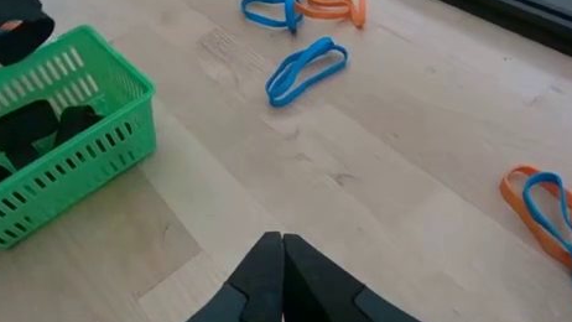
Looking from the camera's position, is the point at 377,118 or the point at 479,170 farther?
the point at 377,118

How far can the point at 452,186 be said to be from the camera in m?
0.254

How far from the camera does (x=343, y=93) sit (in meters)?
0.312

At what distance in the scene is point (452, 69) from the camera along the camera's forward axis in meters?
0.318

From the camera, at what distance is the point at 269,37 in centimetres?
36.2

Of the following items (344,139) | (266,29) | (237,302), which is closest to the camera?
(237,302)

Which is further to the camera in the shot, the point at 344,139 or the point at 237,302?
the point at 344,139

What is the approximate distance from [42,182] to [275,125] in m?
0.159

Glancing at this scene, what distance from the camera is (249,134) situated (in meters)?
0.292

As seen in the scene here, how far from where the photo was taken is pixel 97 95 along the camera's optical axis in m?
0.320

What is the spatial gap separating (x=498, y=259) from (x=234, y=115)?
0.194 m

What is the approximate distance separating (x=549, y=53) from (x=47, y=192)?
367mm

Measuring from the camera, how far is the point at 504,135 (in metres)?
0.275

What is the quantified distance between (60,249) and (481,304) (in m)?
0.246

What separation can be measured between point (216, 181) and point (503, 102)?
0.676 ft

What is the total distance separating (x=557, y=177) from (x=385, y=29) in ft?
0.596

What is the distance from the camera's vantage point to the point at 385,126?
0.287m

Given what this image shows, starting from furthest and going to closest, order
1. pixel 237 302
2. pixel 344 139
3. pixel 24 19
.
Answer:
pixel 344 139, pixel 24 19, pixel 237 302

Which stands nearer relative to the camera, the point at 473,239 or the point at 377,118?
the point at 473,239

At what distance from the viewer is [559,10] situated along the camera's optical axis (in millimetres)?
325

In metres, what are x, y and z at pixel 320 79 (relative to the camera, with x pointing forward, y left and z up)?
(0.322, -0.025, 0.063)

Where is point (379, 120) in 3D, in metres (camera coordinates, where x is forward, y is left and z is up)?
(0.292, -0.065, 0.028)

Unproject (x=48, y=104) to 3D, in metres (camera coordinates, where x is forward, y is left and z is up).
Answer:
(0.280, 0.175, 0.042)
